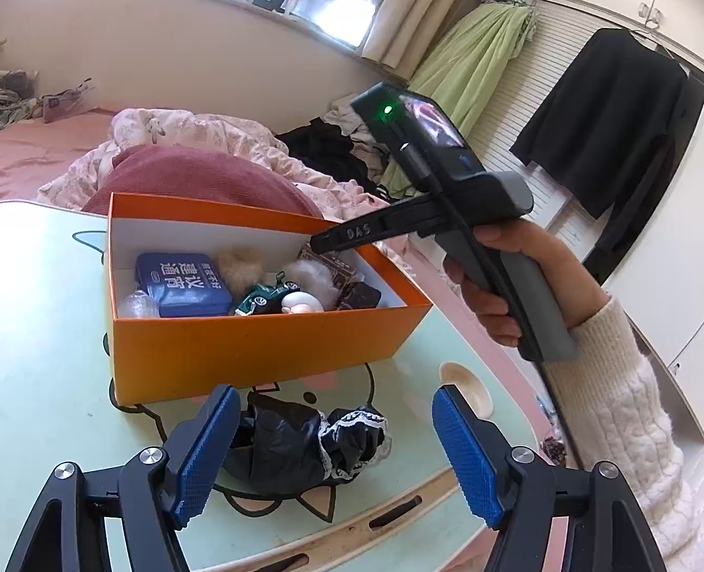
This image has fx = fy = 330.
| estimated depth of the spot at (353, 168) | 122.7 centimetres |
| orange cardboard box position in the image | (252, 346) |
